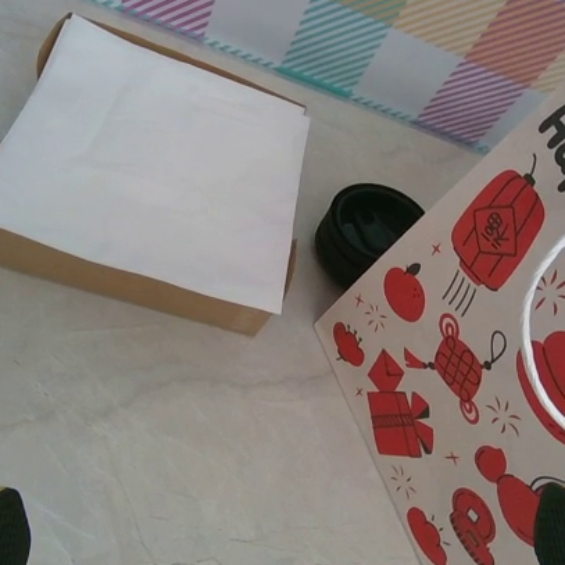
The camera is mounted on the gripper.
The red-printed paper bag near (421, 340) left of the gripper? (Y/N)
N.
how much distance between gripper fingers and the white paper sheet near (140, 161)
Tell me briefly.
The white paper sheet near (140, 161) is located 0.332 m from the end effector's fingertips.
